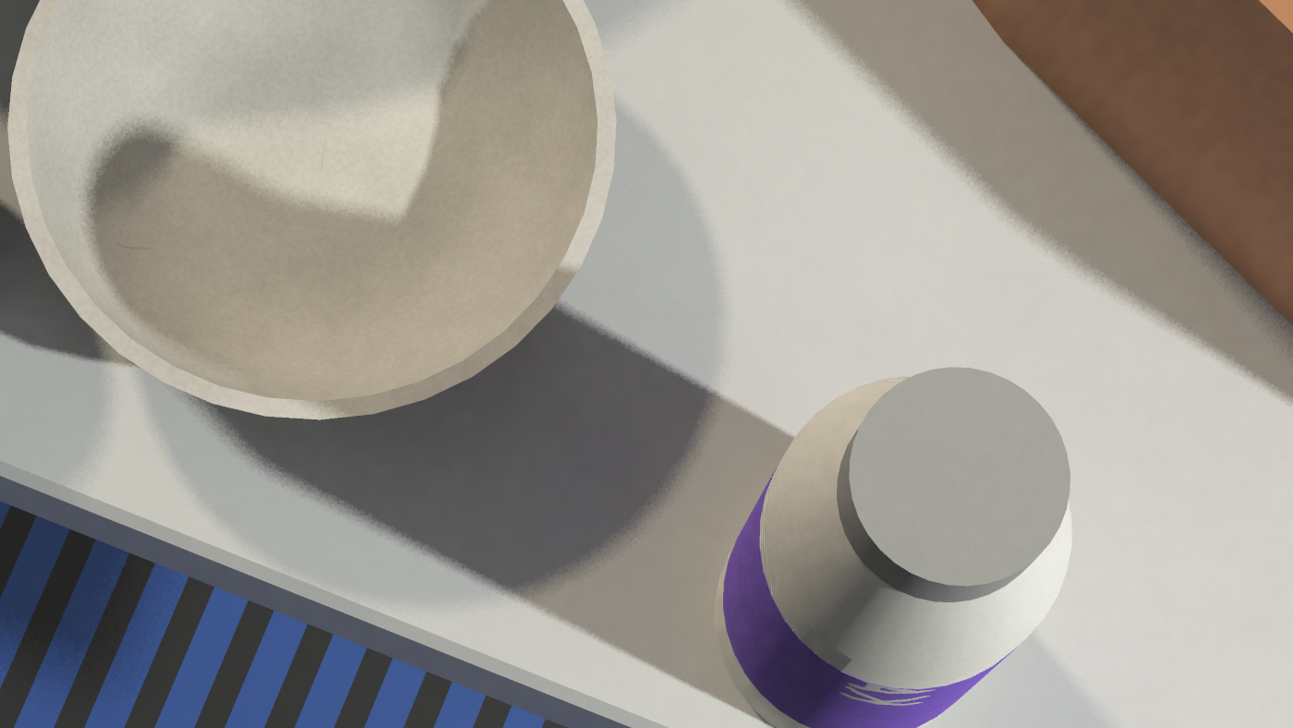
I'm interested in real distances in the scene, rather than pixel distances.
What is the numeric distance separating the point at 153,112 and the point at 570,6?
0.072 metres

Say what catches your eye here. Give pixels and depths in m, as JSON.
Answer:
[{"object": "bottle", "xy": [897, 552], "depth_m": 0.490}]

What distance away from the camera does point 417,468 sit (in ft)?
1.980

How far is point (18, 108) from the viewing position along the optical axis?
0.583 meters

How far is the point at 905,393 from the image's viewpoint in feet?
1.623

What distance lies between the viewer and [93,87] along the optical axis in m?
0.600

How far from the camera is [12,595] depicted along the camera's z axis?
154.1 centimetres

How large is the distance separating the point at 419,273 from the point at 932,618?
135 millimetres

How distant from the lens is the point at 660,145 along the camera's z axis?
62.0cm

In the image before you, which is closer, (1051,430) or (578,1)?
(1051,430)

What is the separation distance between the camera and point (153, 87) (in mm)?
608

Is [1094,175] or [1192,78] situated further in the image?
[1094,175]

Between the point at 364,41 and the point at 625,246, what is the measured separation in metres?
0.056

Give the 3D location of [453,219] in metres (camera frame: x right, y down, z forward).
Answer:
(-0.032, -0.024, 0.610)

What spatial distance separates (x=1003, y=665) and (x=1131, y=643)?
2.2 cm

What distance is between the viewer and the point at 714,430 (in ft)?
1.998

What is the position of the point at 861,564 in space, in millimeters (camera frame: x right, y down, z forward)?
(30, 28, 506)

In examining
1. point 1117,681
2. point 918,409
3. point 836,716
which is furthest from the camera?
point 1117,681
